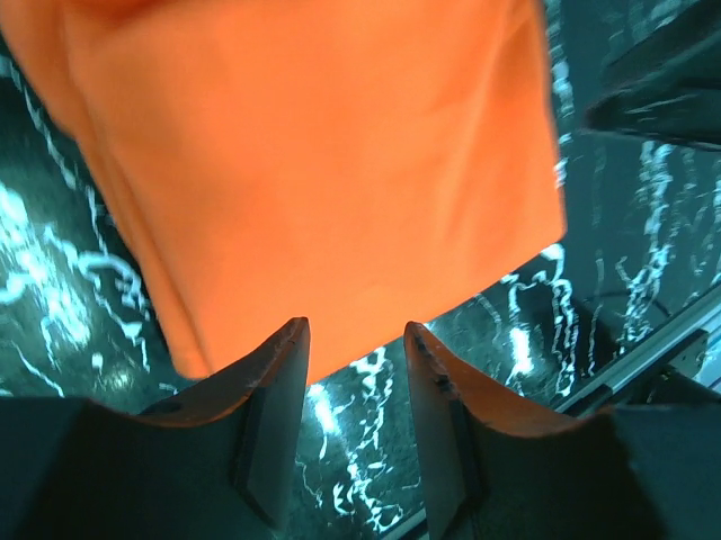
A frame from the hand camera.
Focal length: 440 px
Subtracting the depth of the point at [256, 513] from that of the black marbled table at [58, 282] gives 11 cm.
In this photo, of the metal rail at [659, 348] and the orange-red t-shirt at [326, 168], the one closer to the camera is the orange-red t-shirt.
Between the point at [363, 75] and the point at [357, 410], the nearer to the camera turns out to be the point at [363, 75].
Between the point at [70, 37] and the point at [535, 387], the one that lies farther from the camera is the point at [535, 387].
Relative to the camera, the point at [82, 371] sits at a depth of 20 cm.
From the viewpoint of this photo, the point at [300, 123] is 18 cm away.
